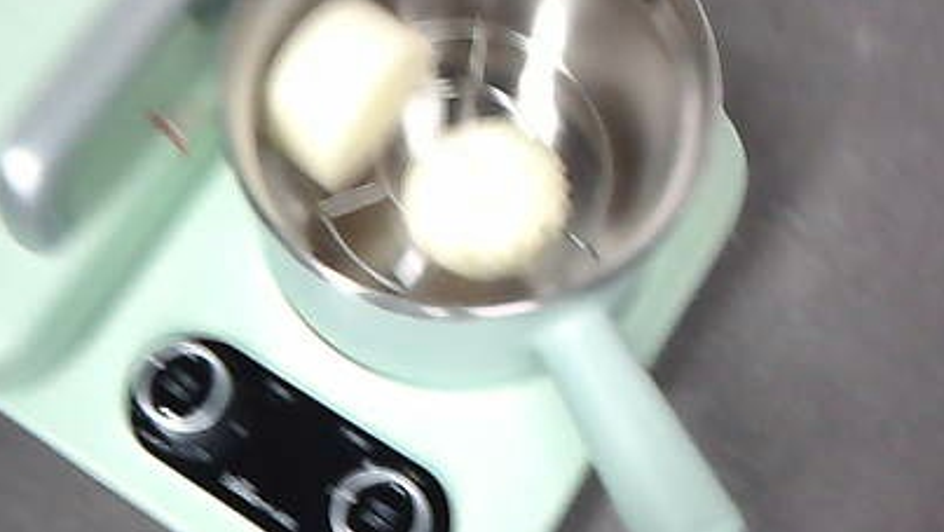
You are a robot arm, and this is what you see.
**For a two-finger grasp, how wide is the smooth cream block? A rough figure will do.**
5 cm

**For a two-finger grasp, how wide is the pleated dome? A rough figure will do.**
6 cm

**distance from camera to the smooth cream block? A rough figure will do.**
35 cm

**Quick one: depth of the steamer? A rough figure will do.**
38 cm

